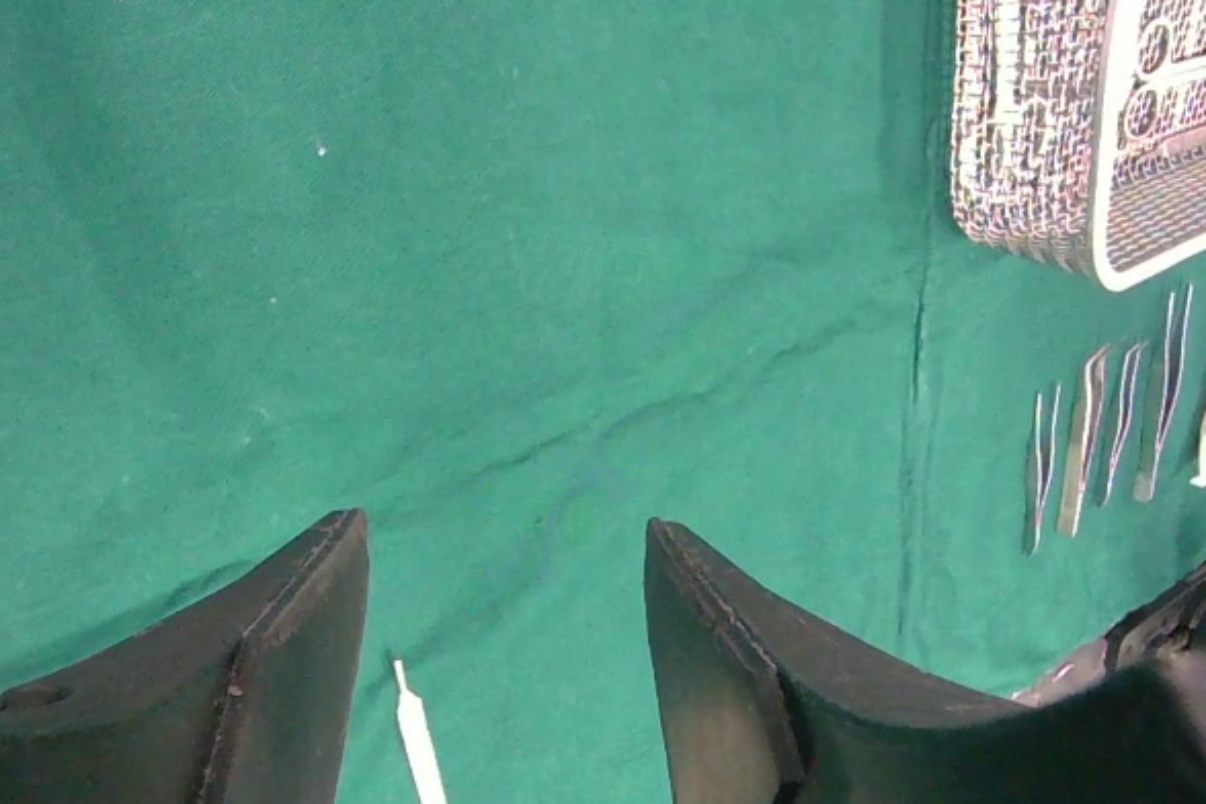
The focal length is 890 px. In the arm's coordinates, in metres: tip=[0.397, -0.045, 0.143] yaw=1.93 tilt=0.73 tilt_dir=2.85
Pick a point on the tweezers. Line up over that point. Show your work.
Tweezers: pixel (1088, 413)
Going straight down, the gripper lands at: (298, 368)
Error right in the picture: about 0.420 m
Error up in the picture: about -0.076 m
Picture right, in the arm's axes = (cos(yaw), sin(yaw)) = (cos(1.93), sin(1.93)) = (-0.352, 0.936)
Picture up, in the arm's axes = (-sin(yaw), cos(yaw)) = (-0.936, -0.352)
Move = error right * picture right + error up * picture up = 0.420 * (-0.352, 0.936) + (-0.076) * (-0.936, -0.352) = (-0.077, 0.420) m
Target = tip + move = (0.397, -0.045) + (-0.077, 0.420) = (0.320, 0.375) m
Length of the move = sqrt((-0.077)^2 + 0.420^2) = 0.427 m
Lined up before the move (within 0.02 m)? 0.427 >= 0.02, so no
